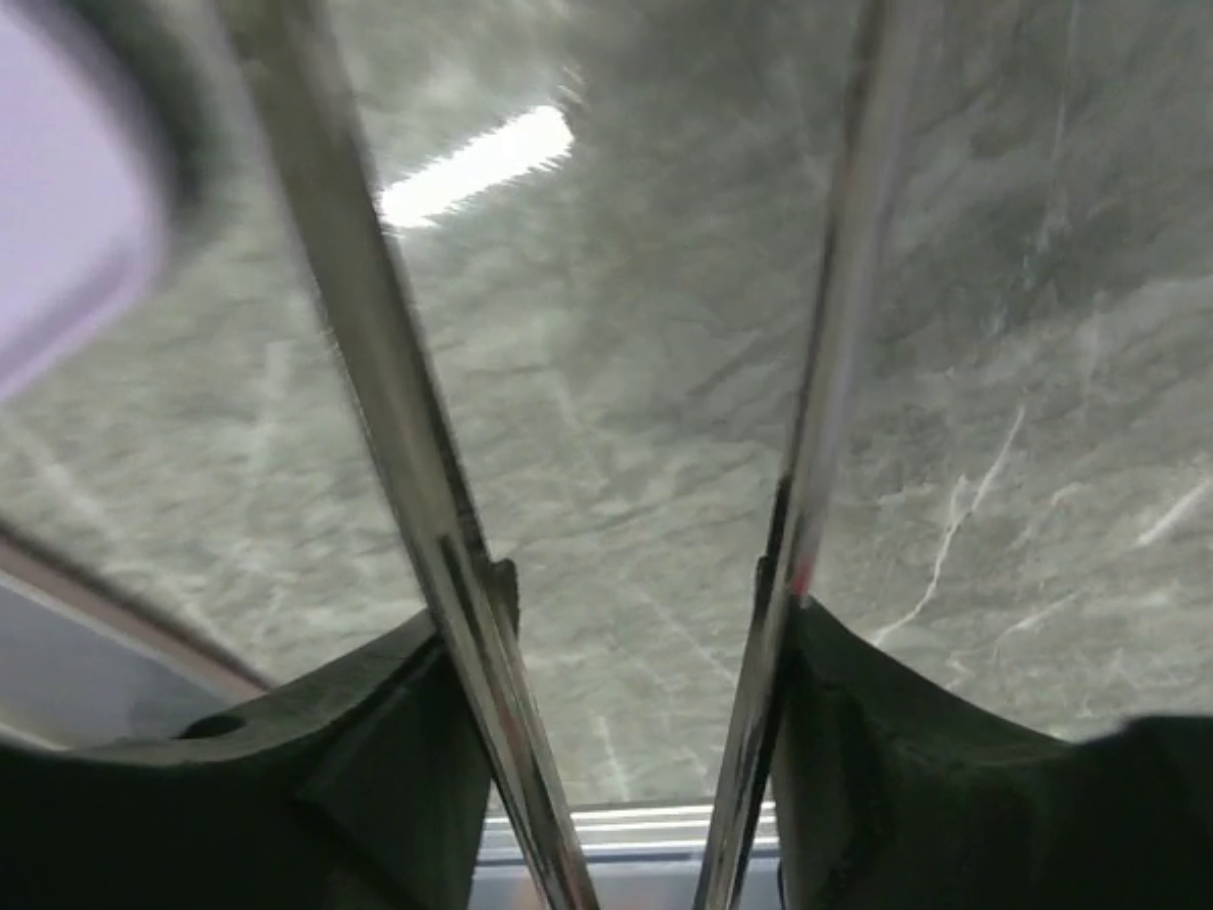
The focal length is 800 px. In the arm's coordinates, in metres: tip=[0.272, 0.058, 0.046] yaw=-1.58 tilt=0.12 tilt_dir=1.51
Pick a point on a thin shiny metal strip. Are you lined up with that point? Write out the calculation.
Thin shiny metal strip: pixel (892, 35)
Spot straight below the gripper: (631, 583)
Gap right in the image ≈ 0.033 m
Gap up in the image ≈ 0.082 m
Image right, in the arm's axes = (cos(yaw), sin(yaw)) = (cos(-1.58), sin(-1.58)) = (-0.009, -1.000)
Image up, in the arm's axes = (-sin(yaw), cos(yaw)) = (1.000, -0.009)
Move = gap right × image right + gap up × image up = 0.033 × (-0.009, -1.000) + 0.082 × (1.000, -0.009) = (0.082, -0.034) m
Goal = tip + move = (0.272, 0.058) + (0.082, -0.034) = (0.354, 0.024) m
Distance to move = √(0.082² + (-0.034)²) = 0.089 m
Lined up (within 0.02 m)? 0.089 ≥ 0.02, so no
